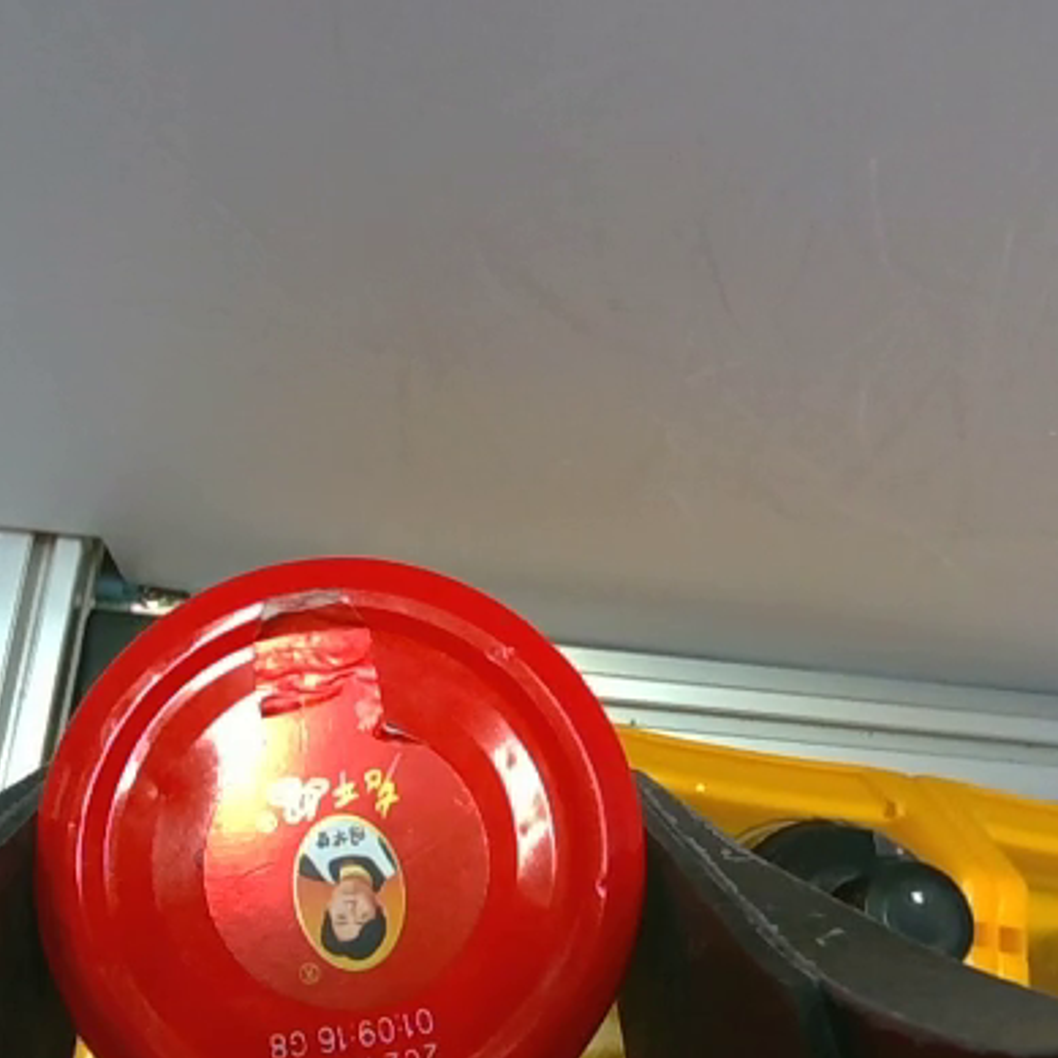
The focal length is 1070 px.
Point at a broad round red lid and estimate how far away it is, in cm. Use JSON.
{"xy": [344, 830], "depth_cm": 11.0}
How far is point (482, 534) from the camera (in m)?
0.349
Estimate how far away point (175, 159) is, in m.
0.200
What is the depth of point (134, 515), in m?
0.365
